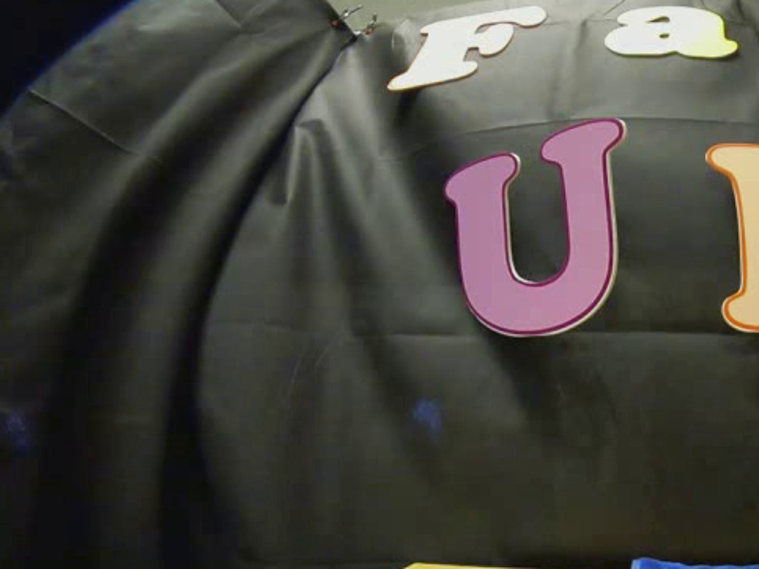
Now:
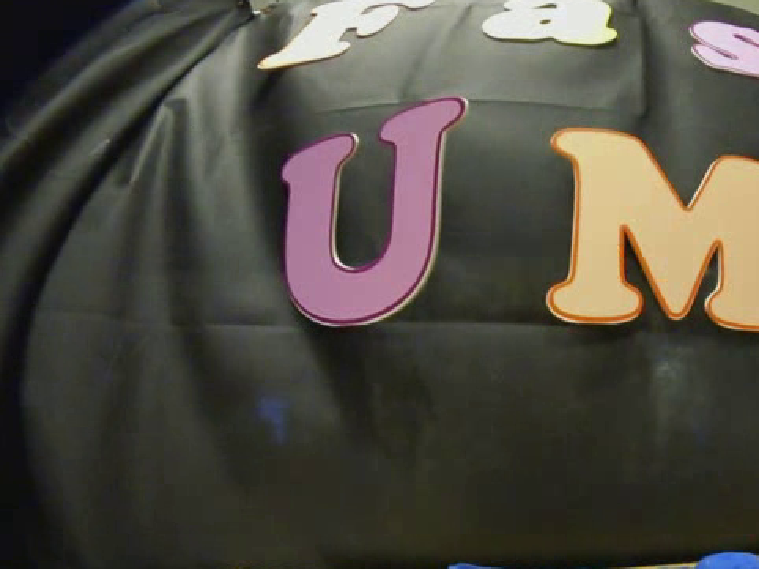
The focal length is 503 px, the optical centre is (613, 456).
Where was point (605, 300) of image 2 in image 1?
out of view
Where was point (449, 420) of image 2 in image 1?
[633, 424]
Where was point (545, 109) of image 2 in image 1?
[691, 124]
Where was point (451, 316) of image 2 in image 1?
[627, 326]
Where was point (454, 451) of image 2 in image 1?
[638, 453]
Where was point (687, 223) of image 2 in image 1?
out of view
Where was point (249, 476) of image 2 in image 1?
[434, 475]
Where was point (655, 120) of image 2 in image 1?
out of view
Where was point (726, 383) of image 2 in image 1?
out of view
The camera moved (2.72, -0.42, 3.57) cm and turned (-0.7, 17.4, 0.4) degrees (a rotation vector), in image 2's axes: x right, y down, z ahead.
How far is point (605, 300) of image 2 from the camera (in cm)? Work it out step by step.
Match in image 1: out of view, so can't triangulate
Estimated depth ≈ 55.4 cm
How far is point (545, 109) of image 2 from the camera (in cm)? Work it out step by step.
Match in image 1: (691, 124)
Lens distortion: too large to triangulate
Estimated depth ≈ 52.8 cm
